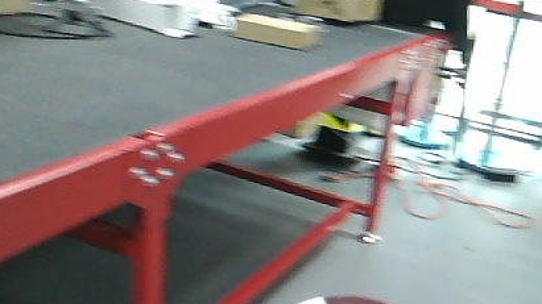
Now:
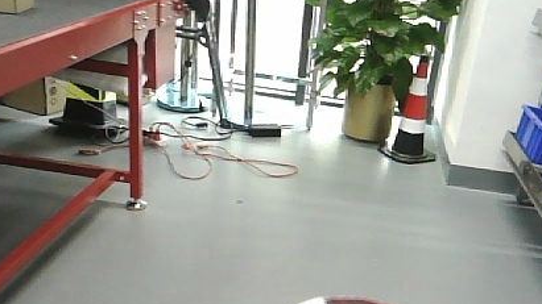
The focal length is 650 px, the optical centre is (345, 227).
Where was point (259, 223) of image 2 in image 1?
[487, 269]
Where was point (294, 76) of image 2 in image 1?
[540, 120]
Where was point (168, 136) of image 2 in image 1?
[403, 170]
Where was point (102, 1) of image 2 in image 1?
[374, 40]
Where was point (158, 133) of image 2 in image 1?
[395, 167]
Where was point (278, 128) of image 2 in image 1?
[516, 174]
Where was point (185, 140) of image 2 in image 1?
[419, 176]
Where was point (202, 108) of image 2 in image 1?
[442, 145]
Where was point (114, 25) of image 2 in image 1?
[382, 64]
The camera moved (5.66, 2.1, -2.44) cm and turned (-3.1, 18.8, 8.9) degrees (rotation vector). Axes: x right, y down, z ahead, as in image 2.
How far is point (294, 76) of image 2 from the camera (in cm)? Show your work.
Match in image 1: (540, 120)
Lens distortion: small
Without the rotation = (540, 120) rotated by (3.1, -18.8, -8.9) degrees = (302, 76)
Shift in x = 302 − 294 = 8 px, too small to triangulate
Depth by eye ≈ 378.3 cm
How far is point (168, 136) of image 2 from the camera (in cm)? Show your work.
Match in image 1: (403, 170)
Lens distortion: small
Without the rotation = (403, 170) rotated by (3.1, -18.8, -8.9) degrees = (174, 141)
Shift in x = 174 − 168 = 6 px, too small to triangulate
Depth by eye ≈ 313.0 cm
